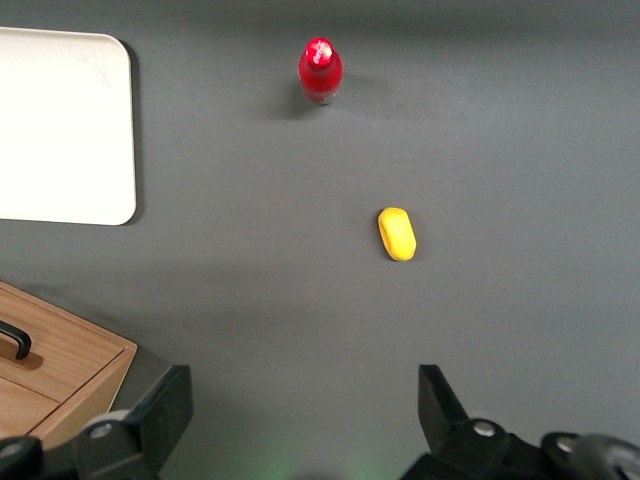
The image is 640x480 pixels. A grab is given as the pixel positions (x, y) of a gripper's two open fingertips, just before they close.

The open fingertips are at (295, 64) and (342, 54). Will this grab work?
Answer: Yes

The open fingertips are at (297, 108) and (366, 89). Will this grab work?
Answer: No

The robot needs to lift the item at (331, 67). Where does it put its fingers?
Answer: [[307, 98], [336, 28]]

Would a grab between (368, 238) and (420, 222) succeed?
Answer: Yes

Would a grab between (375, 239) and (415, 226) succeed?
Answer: Yes

